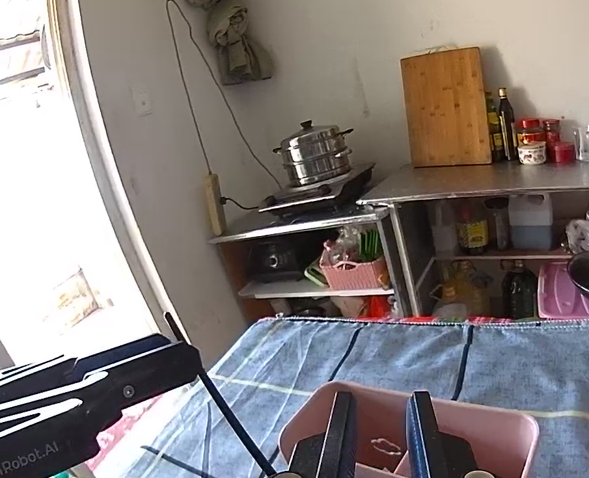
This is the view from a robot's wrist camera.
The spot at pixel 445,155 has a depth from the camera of 1.38 meters.
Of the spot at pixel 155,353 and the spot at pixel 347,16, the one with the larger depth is the spot at pixel 347,16.
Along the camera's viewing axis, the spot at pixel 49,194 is 3.29 meters out.
